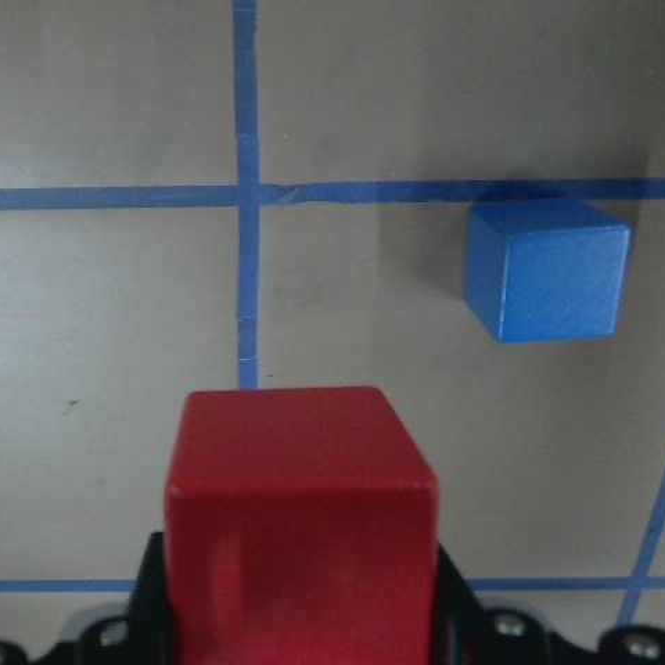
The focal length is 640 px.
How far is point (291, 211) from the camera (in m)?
0.299
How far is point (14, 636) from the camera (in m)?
0.416
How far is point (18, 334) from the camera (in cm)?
32.6
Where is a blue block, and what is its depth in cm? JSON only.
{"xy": [546, 256], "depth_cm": 25.6}
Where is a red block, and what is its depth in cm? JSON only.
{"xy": [302, 491], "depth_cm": 11.7}
